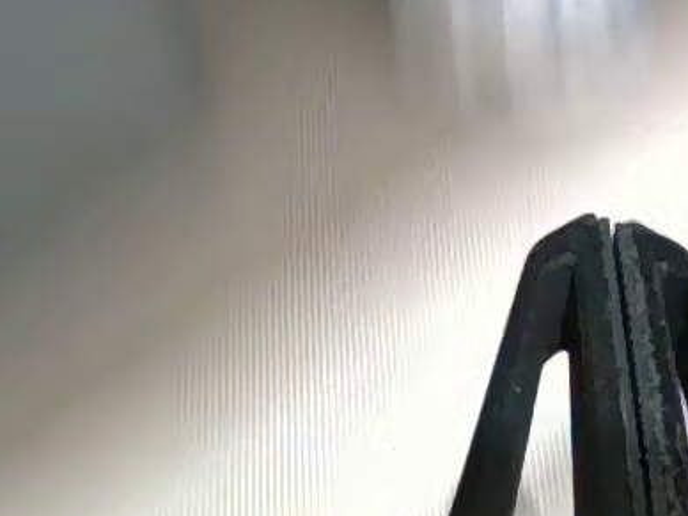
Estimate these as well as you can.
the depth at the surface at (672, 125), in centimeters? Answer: 30.3
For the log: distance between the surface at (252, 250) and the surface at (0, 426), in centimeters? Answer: 7.2
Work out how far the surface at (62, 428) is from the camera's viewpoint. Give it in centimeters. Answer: 27.3
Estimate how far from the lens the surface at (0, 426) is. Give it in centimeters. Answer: 27.5
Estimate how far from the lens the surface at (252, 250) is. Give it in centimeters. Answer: 29.5
